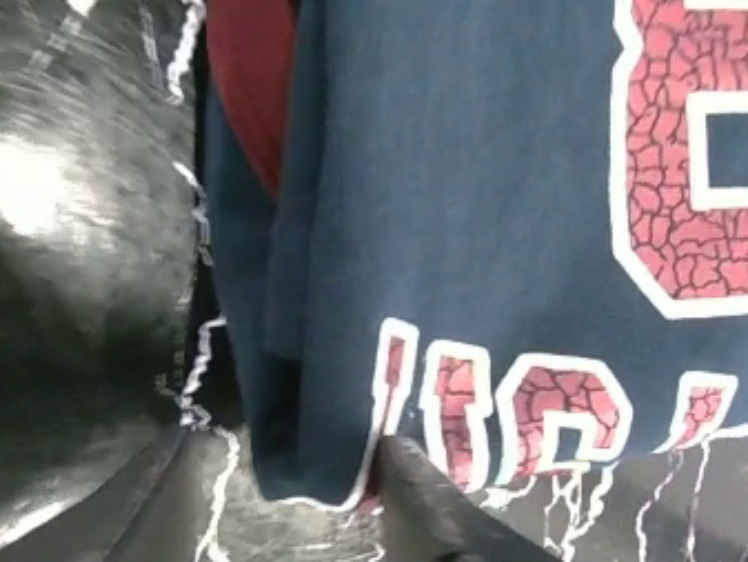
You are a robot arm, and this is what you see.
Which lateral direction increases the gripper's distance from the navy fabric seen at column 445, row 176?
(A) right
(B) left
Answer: (B)
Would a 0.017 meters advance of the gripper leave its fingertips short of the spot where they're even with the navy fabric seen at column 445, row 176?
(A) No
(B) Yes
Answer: (B)
